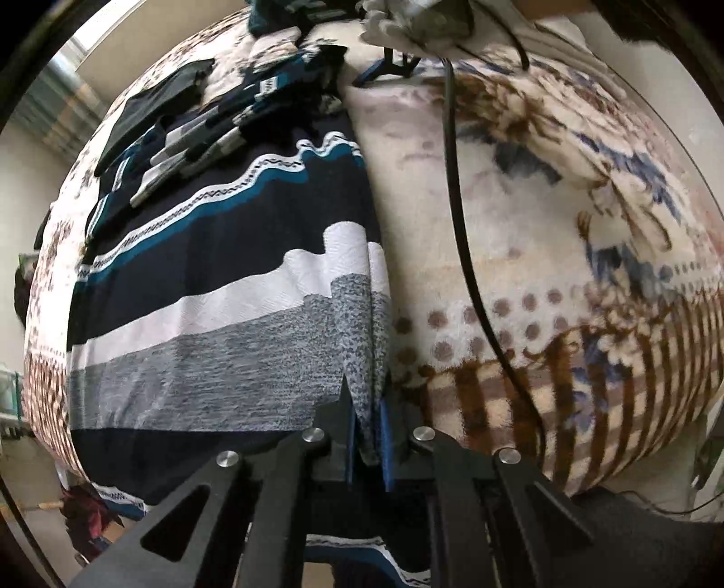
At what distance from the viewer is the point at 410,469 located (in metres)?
0.065

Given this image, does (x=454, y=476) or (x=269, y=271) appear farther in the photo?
(x=269, y=271)

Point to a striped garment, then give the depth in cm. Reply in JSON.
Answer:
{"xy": [217, 280], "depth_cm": 15.7}

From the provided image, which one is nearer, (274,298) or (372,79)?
(274,298)

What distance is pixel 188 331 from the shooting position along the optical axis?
14.7cm

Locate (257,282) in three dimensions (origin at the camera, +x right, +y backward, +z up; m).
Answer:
(-0.064, -0.151, 0.014)

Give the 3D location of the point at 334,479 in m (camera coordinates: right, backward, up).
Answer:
(-0.008, -0.062, -0.045)

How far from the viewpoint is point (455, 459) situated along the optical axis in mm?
63

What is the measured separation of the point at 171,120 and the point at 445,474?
2.015ft

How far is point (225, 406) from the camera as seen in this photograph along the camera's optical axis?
13.3 centimetres

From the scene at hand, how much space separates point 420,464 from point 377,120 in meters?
0.252

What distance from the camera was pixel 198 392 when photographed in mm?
136

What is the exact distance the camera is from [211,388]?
13.6 centimetres

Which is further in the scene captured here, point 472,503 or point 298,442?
point 298,442

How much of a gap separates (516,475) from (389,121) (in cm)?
25.5

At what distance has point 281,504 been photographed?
49 millimetres

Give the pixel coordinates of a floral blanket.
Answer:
(566, 235)

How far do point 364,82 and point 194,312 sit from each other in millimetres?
261

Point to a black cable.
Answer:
[457,190]

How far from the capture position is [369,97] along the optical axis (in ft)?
0.680
